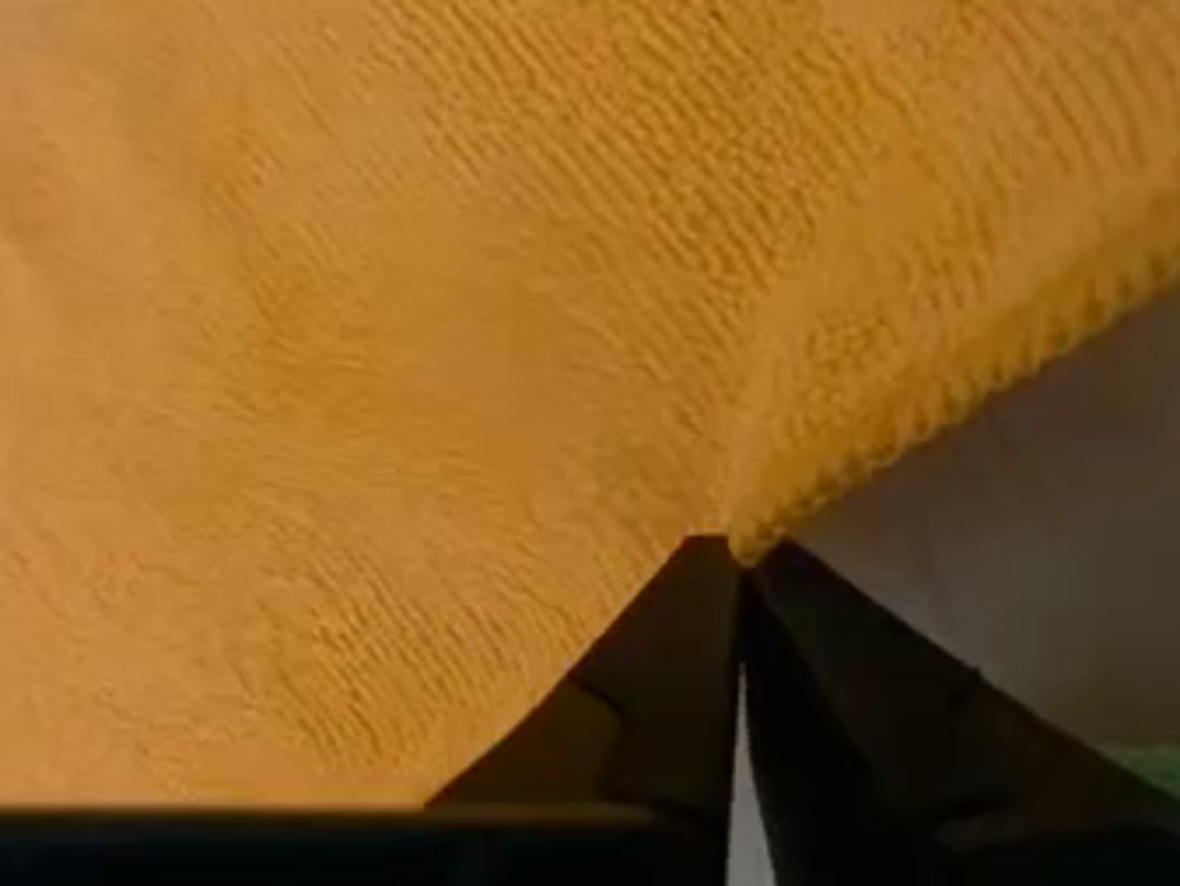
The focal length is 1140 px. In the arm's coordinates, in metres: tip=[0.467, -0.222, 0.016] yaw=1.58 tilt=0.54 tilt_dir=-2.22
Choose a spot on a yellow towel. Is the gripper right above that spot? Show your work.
Yellow towel: pixel (292, 197)
Where the gripper would land: (774, 597)
Offset right in the picture ≈ -0.058 m
Offset up in the picture ≈ 0.044 m
Picture right, in the arm's axes = (cos(yaw), sin(yaw)) = (cos(1.58), sin(1.58)) = (-0.009, 1.000)
Picture up, in the arm's axes = (-sin(yaw), cos(yaw)) = (-1.000, -0.009)
Move = offset right × picture right + offset up × picture up = -0.058 × (-0.009, 1.000) + 0.044 × (-1.000, -0.009) = (-0.043, -0.058) m
Target = tip + move = (0.467, -0.222) + (-0.043, -0.058) = (0.424, -0.280) m
Distance to move = √((-0.043)² + (-0.058)²) = 0.072 m
Lined up (within 0.02 m)? 0.072 ≥ 0.02, so no
